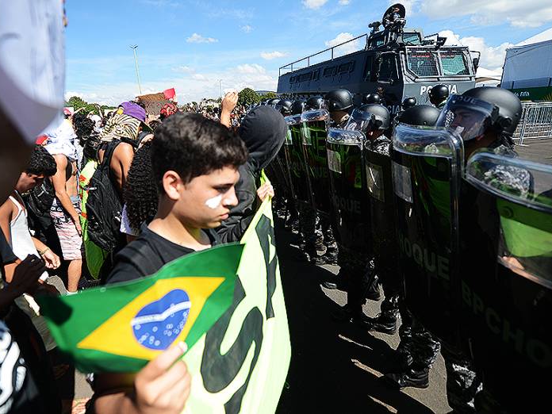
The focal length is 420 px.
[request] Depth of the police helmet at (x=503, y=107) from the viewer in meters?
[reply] Seen from the camera, the police helmet at (x=503, y=107) lies at a depth of 1.83 m.
